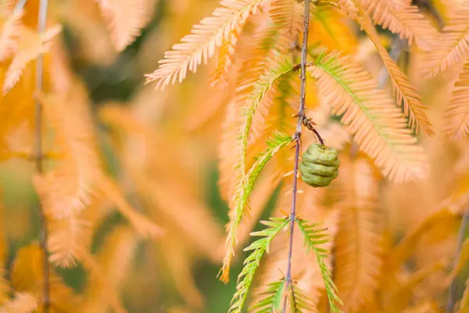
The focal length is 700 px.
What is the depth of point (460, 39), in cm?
33.7
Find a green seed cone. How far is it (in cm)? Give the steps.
Location: (319, 166)
Edge pixels: (313, 186), (324, 146)
Apparent size = sqrt((324 - 313)**2 + (186 - 146)**2) = 41 px
Physical size ~ 1.8 cm
Depth = focal length * physical size / apparent size = 700 * 1.8 / 41 = 30.7 cm
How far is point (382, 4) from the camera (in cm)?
32.7
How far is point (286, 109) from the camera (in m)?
0.34
